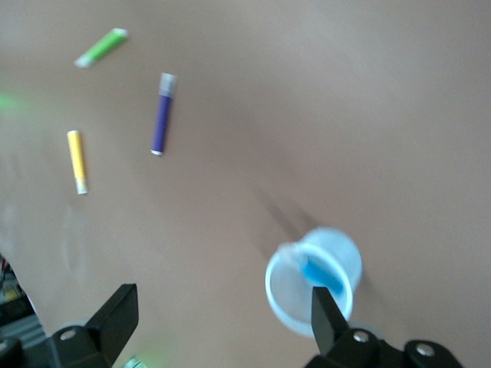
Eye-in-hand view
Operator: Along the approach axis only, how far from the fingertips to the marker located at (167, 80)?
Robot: I'd say 13 in.
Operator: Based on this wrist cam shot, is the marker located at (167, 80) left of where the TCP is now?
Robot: Yes
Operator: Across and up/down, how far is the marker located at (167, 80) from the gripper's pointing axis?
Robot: The gripper should go 4 in left and 8 in up.
